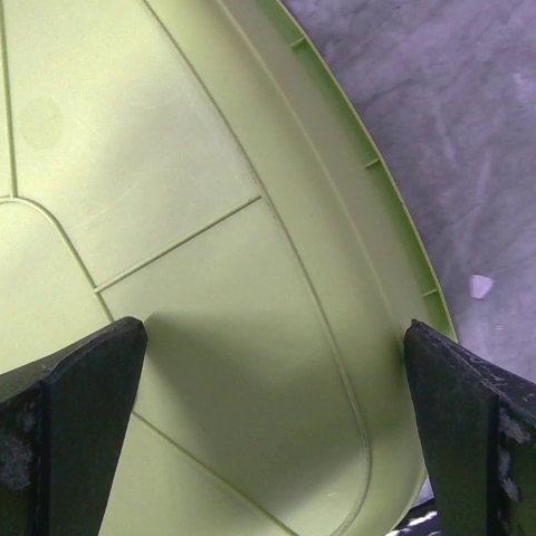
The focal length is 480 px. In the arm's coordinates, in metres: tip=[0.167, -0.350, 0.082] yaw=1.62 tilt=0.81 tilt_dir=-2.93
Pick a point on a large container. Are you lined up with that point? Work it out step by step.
Large container: pixel (101, 161)
Going straight down, the gripper lands at: (272, 327)
Error right in the picture ≈ -0.052 m
Error up in the picture ≈ 0.050 m
Picture right, in the arm's axes = (cos(yaw), sin(yaw)) = (cos(1.62), sin(1.62)) = (-0.049, 0.999)
Picture up, in the arm's axes = (-sin(yaw), cos(yaw)) = (-0.999, -0.049)
Move = error right × picture right + error up × picture up = -0.052 × (-0.049, 0.999) + 0.050 × (-0.999, -0.049) = (-0.047, -0.054) m
Goal = tip + move = (0.167, -0.350) + (-0.047, -0.054) = (0.120, -0.404) m
Length of the move = √((-0.047)² + (-0.054)²) = 0.072 m
Lined up (within 0.02 m)? 0.072 ≥ 0.02, so no
